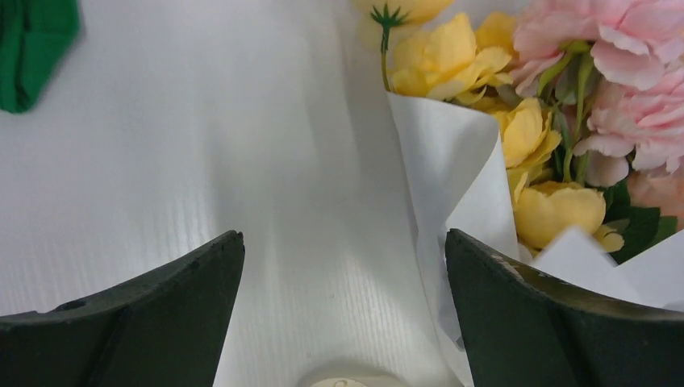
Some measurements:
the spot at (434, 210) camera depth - 15.1 cm
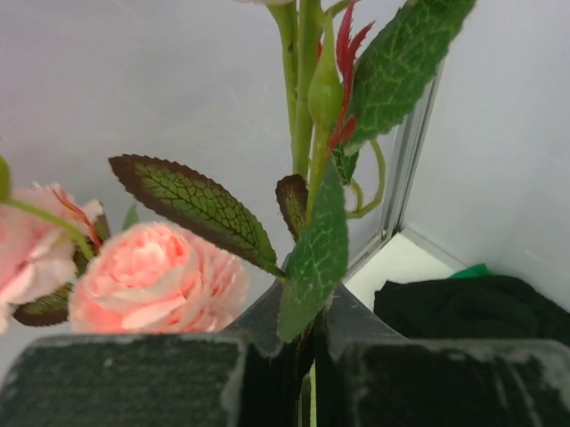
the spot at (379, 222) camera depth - 65.3 cm
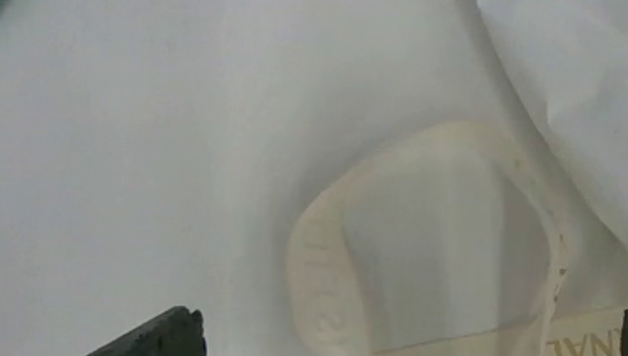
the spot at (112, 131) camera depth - 25.4 cm
